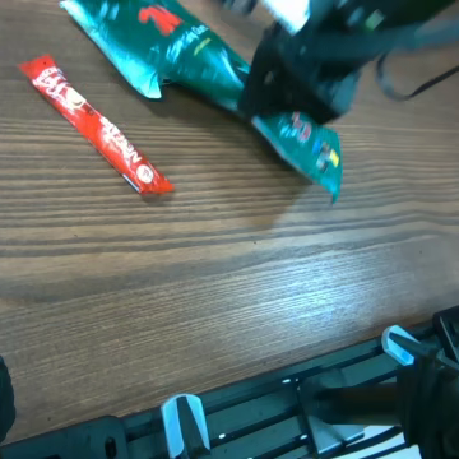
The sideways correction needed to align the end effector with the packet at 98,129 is 90 mm to the left.
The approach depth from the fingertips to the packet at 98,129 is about 262 mm.
